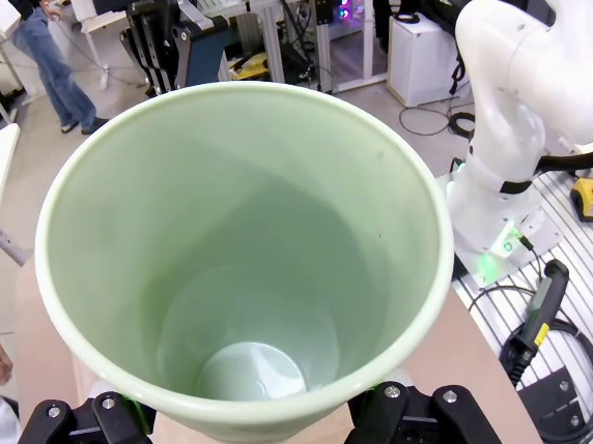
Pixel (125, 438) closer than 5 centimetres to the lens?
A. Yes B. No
B
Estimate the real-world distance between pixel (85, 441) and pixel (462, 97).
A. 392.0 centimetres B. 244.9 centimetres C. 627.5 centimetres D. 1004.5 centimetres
B
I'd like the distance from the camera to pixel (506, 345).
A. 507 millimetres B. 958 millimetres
A
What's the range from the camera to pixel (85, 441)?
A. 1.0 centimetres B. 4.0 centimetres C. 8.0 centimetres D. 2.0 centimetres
C
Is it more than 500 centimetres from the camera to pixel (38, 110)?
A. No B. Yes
A
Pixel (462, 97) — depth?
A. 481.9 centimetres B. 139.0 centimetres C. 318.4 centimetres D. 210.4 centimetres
D
